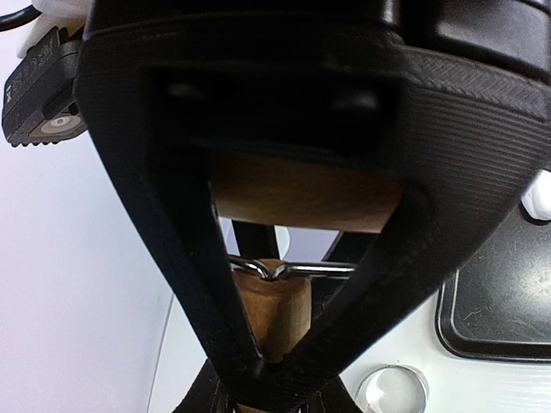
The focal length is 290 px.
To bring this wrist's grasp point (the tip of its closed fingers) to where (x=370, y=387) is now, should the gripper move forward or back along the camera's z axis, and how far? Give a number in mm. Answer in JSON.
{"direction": "forward", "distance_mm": 161}

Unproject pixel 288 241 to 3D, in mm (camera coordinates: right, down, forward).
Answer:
(29, 54, 391)

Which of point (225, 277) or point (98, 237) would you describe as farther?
point (98, 237)

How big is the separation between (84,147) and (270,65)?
0.47 meters

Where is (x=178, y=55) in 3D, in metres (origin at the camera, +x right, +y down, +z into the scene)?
(-0.010, -0.016, 0.029)

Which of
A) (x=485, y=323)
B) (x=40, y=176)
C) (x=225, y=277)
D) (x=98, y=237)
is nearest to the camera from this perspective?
(x=225, y=277)

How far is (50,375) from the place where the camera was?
0.32 m

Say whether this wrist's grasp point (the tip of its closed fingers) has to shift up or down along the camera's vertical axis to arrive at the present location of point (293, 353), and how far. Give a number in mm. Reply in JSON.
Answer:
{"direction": "up", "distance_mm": 24}

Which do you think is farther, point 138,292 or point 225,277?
point 138,292

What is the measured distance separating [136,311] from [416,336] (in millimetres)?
437

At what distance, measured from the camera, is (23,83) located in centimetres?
6.1

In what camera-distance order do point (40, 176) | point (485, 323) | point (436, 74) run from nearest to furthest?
point (436, 74) → point (485, 323) → point (40, 176)

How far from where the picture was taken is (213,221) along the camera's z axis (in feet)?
0.16

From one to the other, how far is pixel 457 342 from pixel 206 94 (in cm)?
30.2

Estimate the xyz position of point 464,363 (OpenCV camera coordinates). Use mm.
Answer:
(194, 159, 211)

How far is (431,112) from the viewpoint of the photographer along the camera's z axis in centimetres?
2.6

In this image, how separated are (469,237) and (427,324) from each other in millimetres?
289

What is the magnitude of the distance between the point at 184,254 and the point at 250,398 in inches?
1.69

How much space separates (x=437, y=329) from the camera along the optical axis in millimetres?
226

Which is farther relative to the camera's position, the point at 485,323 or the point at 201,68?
the point at 485,323

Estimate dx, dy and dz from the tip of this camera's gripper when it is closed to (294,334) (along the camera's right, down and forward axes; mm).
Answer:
(8, -18, -22)

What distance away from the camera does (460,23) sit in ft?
0.08

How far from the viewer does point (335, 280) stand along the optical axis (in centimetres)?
8.4

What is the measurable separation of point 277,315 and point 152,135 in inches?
2.14

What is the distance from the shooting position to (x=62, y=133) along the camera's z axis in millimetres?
96

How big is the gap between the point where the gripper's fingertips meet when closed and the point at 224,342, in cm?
4.7

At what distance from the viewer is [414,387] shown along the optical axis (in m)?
0.23
